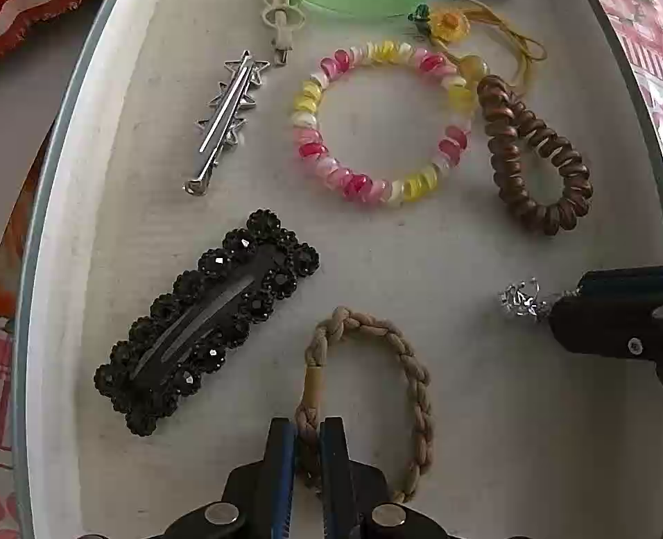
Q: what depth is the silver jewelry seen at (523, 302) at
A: 0.133 m
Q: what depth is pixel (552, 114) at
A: 0.156 m
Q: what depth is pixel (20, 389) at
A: 0.092 m
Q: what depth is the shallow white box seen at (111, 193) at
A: 0.140 m
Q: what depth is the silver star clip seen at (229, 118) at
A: 0.140 m
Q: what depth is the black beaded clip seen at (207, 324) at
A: 0.123 m
